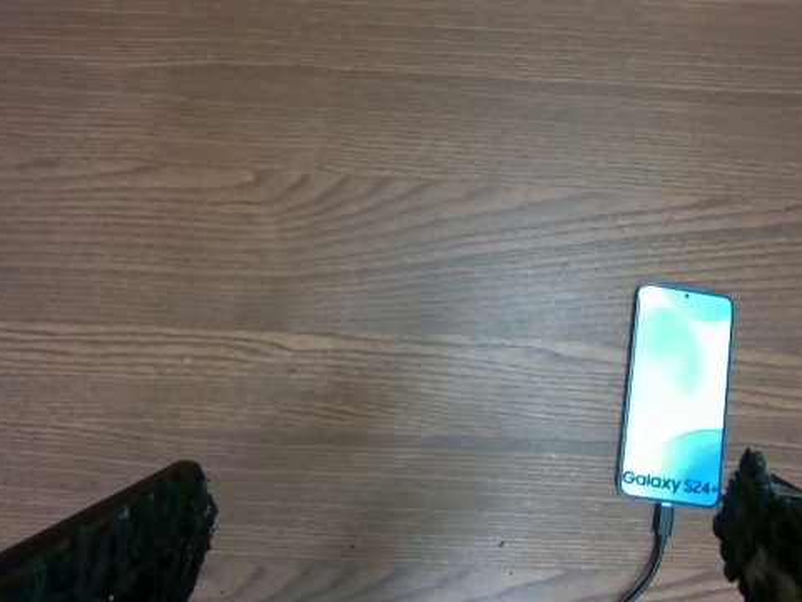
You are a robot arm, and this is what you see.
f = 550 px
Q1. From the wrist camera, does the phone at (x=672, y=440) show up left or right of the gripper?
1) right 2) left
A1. 1

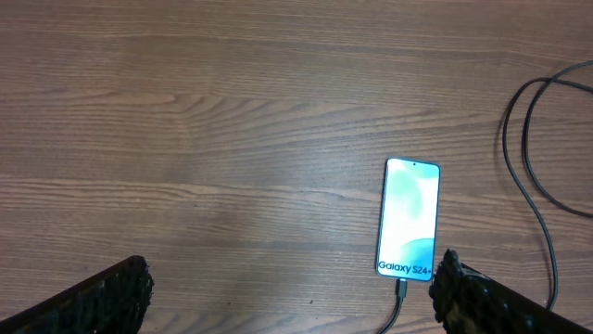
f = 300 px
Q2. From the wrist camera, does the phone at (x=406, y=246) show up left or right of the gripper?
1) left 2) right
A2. 2

